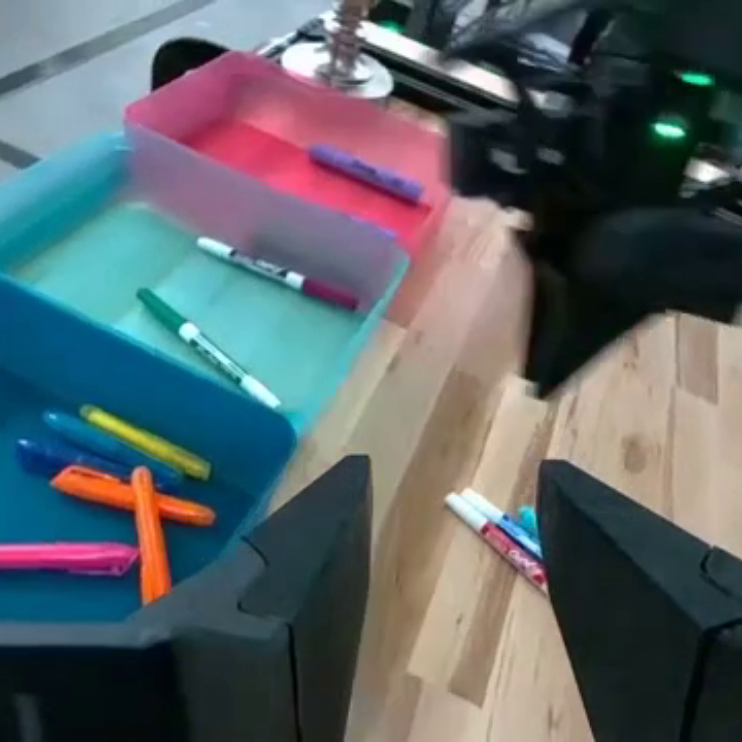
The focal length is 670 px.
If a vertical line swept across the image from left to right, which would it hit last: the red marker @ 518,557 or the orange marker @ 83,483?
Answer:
The red marker.
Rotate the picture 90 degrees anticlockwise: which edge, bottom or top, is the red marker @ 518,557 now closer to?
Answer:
Top.
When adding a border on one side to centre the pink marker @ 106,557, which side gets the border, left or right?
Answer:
Left.
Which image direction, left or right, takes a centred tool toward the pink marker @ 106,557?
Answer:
Left.
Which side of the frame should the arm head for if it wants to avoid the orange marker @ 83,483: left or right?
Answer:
Right.
